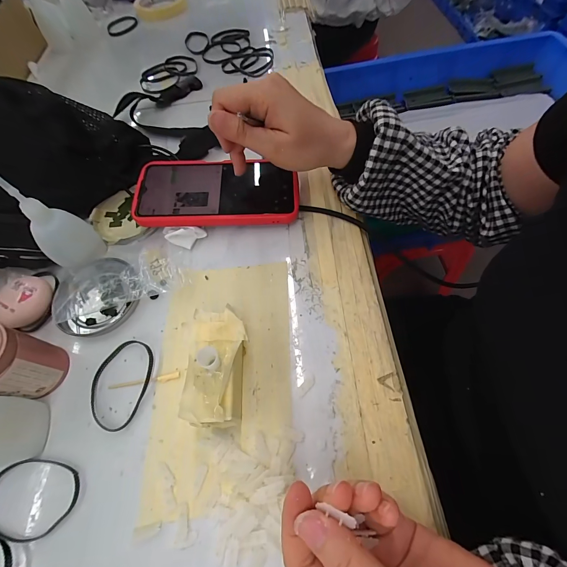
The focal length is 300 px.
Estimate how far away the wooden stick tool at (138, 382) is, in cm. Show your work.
Opposite edges: (109, 389), (180, 372)
True size across the line of sight ≈ 6.0 cm
Size in pixels = √((180 − 109)² + (389 − 372)²) = 73 px
Distance = focal length × true size / size in pixels = 300 × 6.0 / 73 = 24.7 cm
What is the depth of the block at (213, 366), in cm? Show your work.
Opposite edges: (226, 307), (217, 427)
True size across the line of sight ≈ 9.0 cm
Size in pixels = √((226 − 217)² + (427 − 307)²) = 120 px
Distance = focal length × true size / size in pixels = 300 × 9.0 / 120 = 22.5 cm
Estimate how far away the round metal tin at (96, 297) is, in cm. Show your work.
Opposite edges: (53, 297), (139, 297)
True size across the line of sight ≈ 8.0 cm
Size in pixels = 139 − 53 = 86 px
Distance = focal length × true size / size in pixels = 300 × 8.0 / 86 = 27.9 cm
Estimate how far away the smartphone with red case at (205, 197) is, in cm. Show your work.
Opposite edges: (134, 194), (298, 192)
True size across the line of sight ≈ 17.3 cm
Size in pixels = √((298 − 134)² + (194 − 192)²) = 164 px
Distance = focal length × true size / size in pixels = 300 × 17.3 / 164 = 31.6 cm
